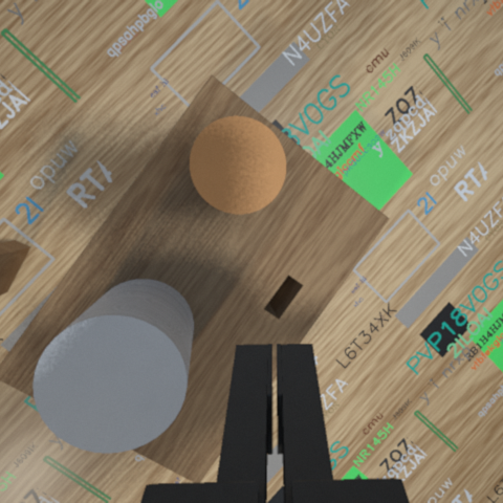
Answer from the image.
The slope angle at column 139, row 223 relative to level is 0°.
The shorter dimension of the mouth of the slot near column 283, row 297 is 10mm.
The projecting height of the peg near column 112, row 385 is 64mm.
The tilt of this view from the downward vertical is 9°.
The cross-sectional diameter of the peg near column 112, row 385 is 49mm.
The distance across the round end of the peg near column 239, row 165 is 37mm.
